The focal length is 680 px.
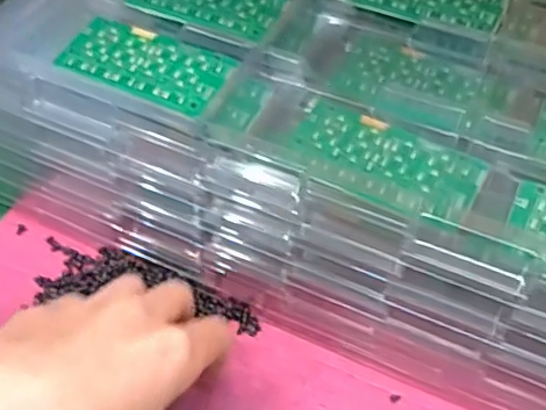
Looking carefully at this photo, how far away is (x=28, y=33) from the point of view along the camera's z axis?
0.367m

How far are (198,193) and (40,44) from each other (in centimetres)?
12.7

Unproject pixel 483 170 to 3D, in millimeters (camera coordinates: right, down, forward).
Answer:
(102, -17, 336)

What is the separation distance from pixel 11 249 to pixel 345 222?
205 mm

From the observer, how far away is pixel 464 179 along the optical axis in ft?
1.091

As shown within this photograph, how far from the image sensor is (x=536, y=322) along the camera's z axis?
0.294 meters

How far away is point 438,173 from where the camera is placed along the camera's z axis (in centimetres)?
33.5

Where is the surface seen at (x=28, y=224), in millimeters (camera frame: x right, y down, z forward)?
(-149, 12, 408)

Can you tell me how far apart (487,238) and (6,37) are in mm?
269

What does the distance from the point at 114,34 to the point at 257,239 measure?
0.472 feet

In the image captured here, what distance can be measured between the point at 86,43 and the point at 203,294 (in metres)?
0.155

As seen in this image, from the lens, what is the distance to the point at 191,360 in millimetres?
266

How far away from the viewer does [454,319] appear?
1.050ft

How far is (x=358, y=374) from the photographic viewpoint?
14.03 inches

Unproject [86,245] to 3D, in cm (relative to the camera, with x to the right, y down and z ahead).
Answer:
(-11.1, 2.4, 40.0)

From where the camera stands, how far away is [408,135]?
13.85 inches

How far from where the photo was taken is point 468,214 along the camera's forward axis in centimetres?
32.2
